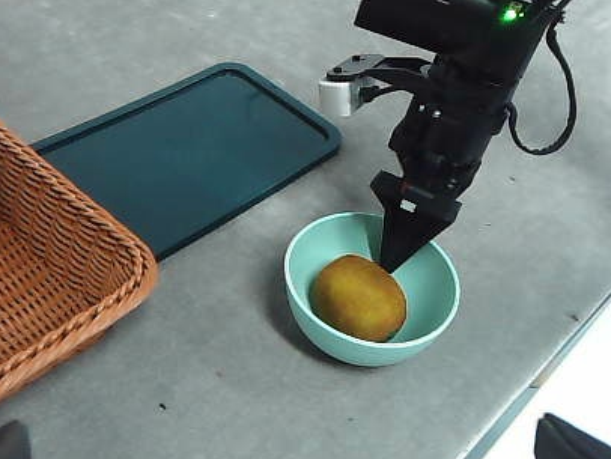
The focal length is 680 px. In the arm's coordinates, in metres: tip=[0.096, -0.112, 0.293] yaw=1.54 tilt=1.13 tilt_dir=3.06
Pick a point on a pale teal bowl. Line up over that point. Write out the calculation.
Pale teal bowl: at (426, 277)
Spot straight below the gripper: below the image
Offset right in the image ≈ 0.126 m
Offset up in the image ≈ 0.277 m
Image right, in the arm's axes = (cos(yaw), sin(yaw)) = (cos(1.54), sin(1.54)) = (0.031, 1.000)
Image up, in the arm's axes = (-sin(yaw), cos(yaw)) = (-1.000, 0.031)
Move = offset right * image right + offset up * image up = 0.126 * (0.031, 1.000) + 0.277 * (-1.000, 0.031) = (-0.273, 0.135) m
Goal = tip + move = (0.096, -0.112) + (-0.273, 0.135) = (-0.177, 0.023) m
Length of the move = sqrt((-0.273)^2 + 0.135^2) = 0.305 m
Lined up already (within 0.02 m)? 0.305 >= 0.02, so no
